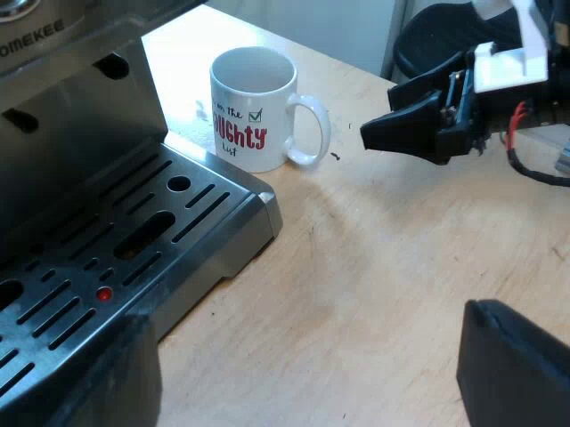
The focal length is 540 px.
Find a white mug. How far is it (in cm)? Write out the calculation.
Position in the image: (254, 107)
Endpoints: (264, 46), (275, 168)
Span in pixels = √((275 − 264)² + (168 − 46)²) = 122 px
Real span ≈ 11.7 cm
Depth = focal length × real span ÷ span in pixels = 540 × 11.7 ÷ 122 = 51.8 cm
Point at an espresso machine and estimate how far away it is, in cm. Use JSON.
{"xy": [71, 98], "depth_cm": 37.9}
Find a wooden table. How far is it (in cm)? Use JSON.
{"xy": [374, 267], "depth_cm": 46.9}
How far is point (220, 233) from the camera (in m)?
0.408
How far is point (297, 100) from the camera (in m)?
0.486
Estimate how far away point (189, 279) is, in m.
0.389
